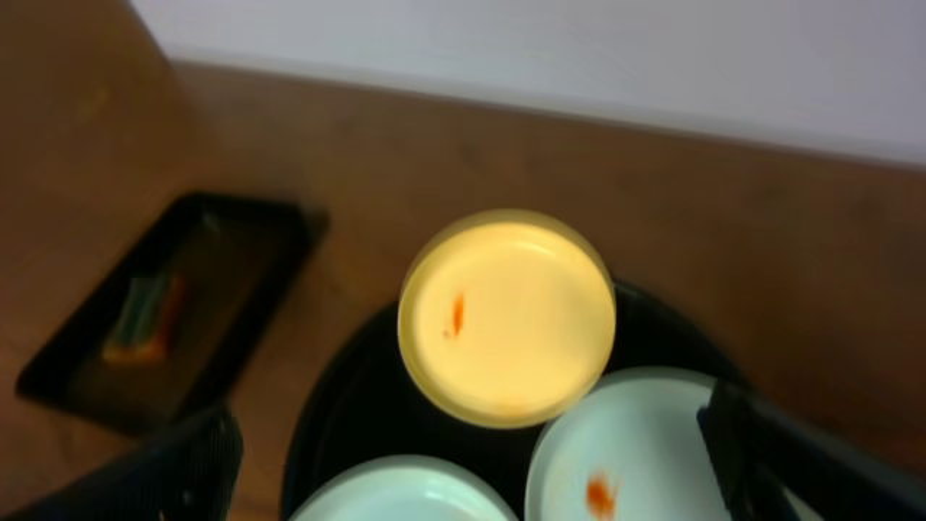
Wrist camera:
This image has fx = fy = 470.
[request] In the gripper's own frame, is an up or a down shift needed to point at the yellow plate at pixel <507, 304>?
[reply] To aim directly at the yellow plate at pixel <507, 304>, the end effector must shift, in its own frame, down.
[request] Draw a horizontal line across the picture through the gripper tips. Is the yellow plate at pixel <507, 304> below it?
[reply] No.
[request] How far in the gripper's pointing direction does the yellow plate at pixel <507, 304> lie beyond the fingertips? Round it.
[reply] The approach-axis offset between the TCP and the yellow plate at pixel <507, 304> is 30 centimeters.
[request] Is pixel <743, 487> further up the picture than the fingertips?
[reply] No.
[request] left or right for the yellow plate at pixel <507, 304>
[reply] Aligning the TCP with the yellow plate at pixel <507, 304> requires a shift to the right.
